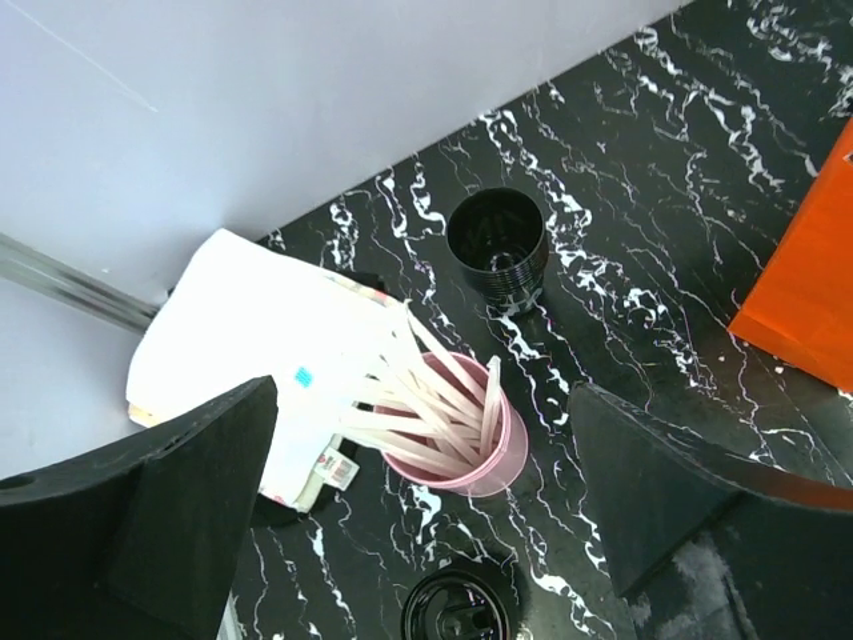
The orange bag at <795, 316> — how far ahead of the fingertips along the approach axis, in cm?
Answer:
About 19.5 cm
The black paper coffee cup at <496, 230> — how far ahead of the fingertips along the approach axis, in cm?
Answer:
About 33.2 cm
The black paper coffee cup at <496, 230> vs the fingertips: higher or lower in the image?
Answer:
Higher
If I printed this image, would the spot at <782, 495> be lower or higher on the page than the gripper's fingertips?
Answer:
Lower
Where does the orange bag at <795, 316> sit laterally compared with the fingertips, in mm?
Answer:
297 mm right
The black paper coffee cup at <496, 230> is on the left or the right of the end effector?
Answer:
Right
